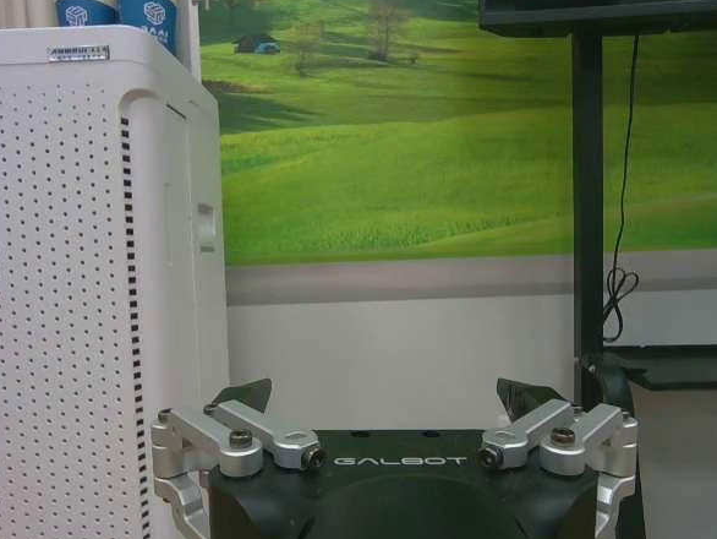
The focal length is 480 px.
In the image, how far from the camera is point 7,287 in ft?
1.82

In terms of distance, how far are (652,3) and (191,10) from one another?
0.86 m

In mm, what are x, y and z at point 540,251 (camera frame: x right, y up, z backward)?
(379, 36, -1006)

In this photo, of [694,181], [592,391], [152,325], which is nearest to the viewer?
[152,325]

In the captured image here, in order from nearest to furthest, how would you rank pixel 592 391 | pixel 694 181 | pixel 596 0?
pixel 596 0 → pixel 592 391 → pixel 694 181

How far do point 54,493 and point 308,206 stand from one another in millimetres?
655

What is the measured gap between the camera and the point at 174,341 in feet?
1.98

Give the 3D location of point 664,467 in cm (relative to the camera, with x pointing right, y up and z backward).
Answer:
(65.7, -42.4, -101.8)

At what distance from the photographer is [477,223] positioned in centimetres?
100.9

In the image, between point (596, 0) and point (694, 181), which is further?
point (694, 181)

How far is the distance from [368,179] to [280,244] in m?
0.23

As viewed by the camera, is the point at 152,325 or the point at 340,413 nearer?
the point at 152,325

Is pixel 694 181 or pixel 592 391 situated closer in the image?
pixel 592 391

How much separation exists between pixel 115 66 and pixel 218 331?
0.41 m

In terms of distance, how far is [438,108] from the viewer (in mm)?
1003

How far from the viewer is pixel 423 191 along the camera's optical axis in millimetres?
1010

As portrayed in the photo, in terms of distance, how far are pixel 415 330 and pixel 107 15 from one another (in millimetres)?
759

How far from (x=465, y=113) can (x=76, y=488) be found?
914 millimetres

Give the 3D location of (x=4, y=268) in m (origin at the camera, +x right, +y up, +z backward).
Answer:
(-0.410, 0.001, -0.555)

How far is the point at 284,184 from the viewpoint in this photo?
101.9 cm

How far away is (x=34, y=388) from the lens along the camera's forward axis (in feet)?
1.84

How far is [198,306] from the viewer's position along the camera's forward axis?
27.29 inches

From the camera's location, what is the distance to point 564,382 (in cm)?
101.6
